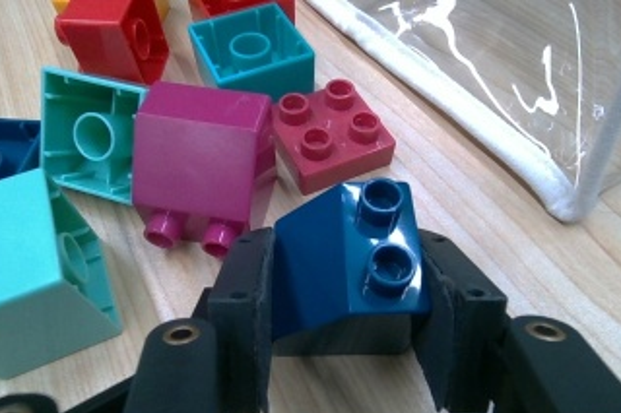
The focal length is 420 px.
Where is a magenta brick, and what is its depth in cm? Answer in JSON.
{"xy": [202, 140], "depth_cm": 10.2}
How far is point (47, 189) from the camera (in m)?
0.093
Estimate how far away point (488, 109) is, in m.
0.139
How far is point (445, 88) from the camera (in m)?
0.145
